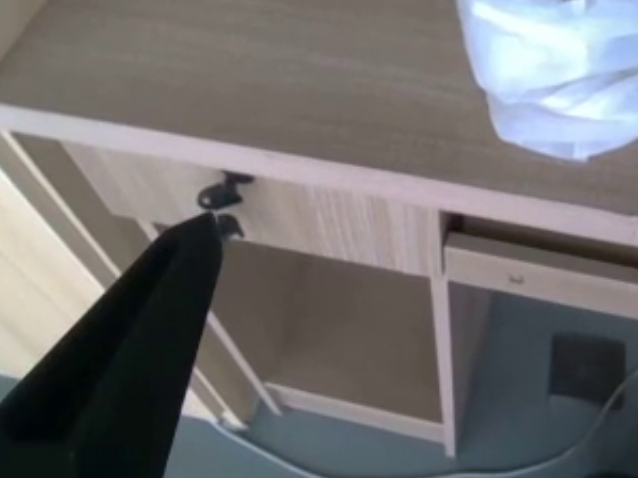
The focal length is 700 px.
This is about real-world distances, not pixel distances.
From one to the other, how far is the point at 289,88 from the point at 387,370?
571 millimetres

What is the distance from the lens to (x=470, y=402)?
3.316 ft

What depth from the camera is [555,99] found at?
1.175 feet

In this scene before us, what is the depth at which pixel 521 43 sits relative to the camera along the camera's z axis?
344 mm

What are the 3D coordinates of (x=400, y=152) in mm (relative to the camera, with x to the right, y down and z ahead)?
(49, -50, 412)

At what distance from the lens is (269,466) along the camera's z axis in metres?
1.02

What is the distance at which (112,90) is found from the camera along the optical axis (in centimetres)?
47.9

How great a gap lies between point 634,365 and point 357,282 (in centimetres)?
43.5

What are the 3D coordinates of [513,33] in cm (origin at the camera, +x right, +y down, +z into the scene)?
(9.7, -10.3, 34.3)

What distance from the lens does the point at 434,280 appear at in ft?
1.84

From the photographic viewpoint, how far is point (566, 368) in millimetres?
1011

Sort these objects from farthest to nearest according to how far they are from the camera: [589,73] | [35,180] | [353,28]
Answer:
1. [35,180]
2. [353,28]
3. [589,73]

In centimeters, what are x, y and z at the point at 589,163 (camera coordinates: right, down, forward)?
(15.5, -4.3, 38.5)

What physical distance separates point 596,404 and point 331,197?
69.0 centimetres

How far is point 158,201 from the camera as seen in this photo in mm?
560

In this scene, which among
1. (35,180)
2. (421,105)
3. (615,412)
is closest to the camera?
(421,105)

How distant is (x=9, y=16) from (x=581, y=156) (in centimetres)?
39.3

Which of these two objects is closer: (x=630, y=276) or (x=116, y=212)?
(x=630, y=276)

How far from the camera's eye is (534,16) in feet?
1.09

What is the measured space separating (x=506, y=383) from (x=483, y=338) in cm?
7.7

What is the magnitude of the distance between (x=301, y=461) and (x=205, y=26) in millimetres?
693

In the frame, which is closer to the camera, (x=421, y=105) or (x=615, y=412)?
(x=421, y=105)

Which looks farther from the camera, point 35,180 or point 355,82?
point 35,180
